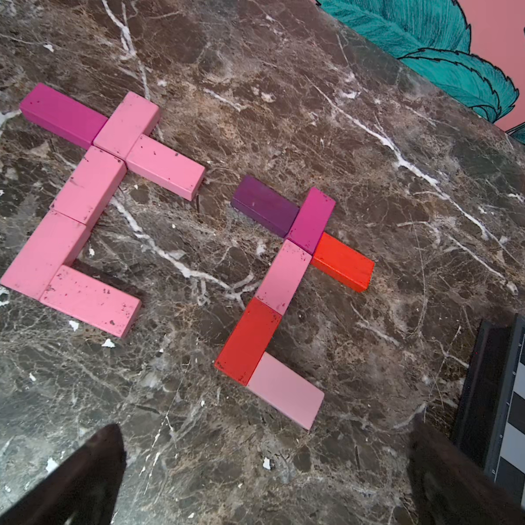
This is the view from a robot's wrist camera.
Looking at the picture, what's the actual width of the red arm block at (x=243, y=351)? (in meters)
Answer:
around 0.03m
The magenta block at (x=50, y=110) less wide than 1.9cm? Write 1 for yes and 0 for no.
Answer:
0
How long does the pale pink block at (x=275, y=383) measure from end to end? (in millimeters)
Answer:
around 60mm
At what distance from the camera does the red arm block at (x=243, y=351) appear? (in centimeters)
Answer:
around 24cm
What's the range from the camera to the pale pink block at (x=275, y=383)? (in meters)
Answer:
around 0.24m
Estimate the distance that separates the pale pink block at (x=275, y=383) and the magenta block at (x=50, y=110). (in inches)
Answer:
around 11in
